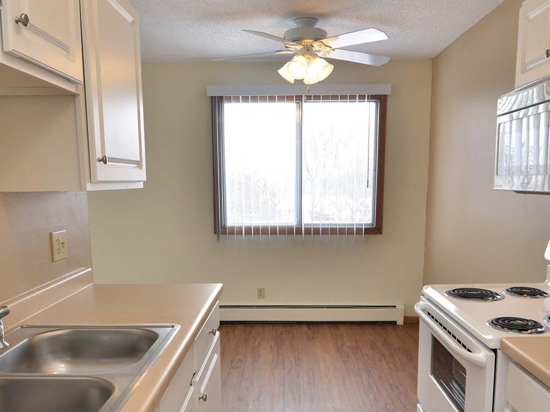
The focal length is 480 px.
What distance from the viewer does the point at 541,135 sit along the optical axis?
1766 mm

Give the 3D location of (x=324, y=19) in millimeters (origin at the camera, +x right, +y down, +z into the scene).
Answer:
(330, -1233, 3367)

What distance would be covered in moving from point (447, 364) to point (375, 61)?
217 centimetres

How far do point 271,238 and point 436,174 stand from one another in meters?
1.59

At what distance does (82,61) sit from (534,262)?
7.86 ft

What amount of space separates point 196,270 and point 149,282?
47 centimetres

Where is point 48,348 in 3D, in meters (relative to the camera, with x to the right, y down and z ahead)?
(-0.73, 0.47, 1.54)

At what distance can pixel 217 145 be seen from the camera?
447cm

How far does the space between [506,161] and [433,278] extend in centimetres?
241

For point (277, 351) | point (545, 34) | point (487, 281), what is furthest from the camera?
point (277, 351)

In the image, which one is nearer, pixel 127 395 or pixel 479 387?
pixel 127 395

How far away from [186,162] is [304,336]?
76.4 inches

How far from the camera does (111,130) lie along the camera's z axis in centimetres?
183

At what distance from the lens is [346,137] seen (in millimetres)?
4451

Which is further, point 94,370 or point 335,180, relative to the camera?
point 335,180

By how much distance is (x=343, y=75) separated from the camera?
449cm

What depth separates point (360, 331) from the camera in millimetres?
4407

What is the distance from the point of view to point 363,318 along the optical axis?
15.0ft

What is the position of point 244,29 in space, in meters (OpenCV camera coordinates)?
(-0.20, -1.15, 3.34)

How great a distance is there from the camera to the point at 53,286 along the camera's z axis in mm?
1964

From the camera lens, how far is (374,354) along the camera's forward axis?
3806 millimetres

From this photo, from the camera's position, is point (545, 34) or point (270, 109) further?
point (270, 109)

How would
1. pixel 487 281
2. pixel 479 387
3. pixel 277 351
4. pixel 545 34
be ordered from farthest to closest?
pixel 277 351 > pixel 487 281 > pixel 545 34 > pixel 479 387
